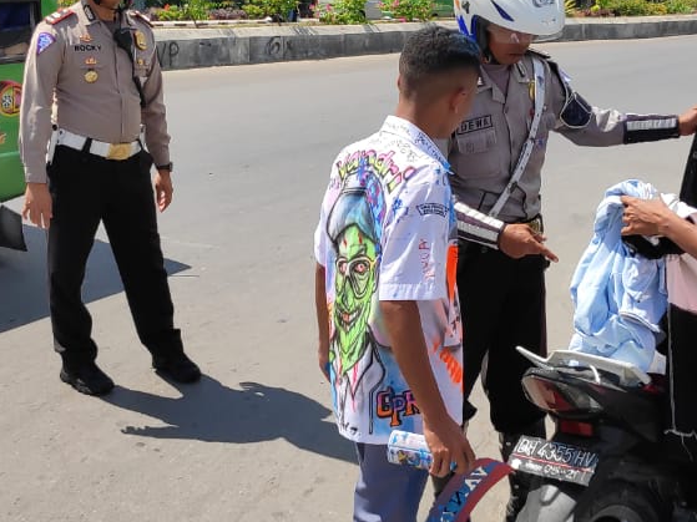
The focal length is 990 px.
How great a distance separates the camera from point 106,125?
4292 millimetres

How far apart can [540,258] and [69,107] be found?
2317mm

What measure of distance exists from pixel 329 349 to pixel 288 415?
197 cm

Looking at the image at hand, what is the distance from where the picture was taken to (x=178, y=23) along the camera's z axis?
21.8 m

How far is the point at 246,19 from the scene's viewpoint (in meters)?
24.4

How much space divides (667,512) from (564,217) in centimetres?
492

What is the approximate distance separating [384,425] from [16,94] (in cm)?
484

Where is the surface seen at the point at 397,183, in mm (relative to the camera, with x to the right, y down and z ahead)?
(103, -165, 2079)

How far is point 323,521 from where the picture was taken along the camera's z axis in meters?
3.51

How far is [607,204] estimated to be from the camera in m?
2.68

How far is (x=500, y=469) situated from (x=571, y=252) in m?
4.43

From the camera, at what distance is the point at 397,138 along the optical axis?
2151mm

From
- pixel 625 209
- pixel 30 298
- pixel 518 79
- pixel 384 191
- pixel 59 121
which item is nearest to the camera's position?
pixel 384 191

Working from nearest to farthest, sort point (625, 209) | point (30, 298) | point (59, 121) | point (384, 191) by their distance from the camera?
point (384, 191) < point (625, 209) < point (59, 121) < point (30, 298)

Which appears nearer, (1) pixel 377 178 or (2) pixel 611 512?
(1) pixel 377 178

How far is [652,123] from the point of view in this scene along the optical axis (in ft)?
10.9

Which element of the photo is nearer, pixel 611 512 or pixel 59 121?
pixel 611 512

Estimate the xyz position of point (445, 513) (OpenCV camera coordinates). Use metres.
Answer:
(0.23, 0.59, 2.34)

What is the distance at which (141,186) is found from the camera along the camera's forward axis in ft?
14.6

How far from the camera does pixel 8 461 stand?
12.5 ft

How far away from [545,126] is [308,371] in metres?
2.04

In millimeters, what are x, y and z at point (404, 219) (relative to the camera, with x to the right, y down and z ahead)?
(118, -88, 2060)

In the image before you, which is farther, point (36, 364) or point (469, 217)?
point (36, 364)
